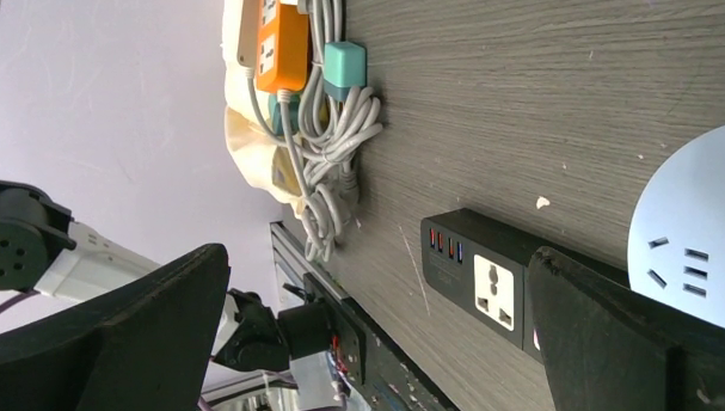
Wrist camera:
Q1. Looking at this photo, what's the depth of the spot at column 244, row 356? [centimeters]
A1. approximately 58.3 cm

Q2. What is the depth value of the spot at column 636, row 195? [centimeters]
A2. approximately 21.7 cm

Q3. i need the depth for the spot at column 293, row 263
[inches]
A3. approximately 32.7 in

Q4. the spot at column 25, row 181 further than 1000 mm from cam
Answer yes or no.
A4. no

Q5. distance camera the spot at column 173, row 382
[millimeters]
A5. approximately 115 mm

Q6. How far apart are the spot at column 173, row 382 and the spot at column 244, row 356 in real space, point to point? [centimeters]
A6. approximately 49.4 cm

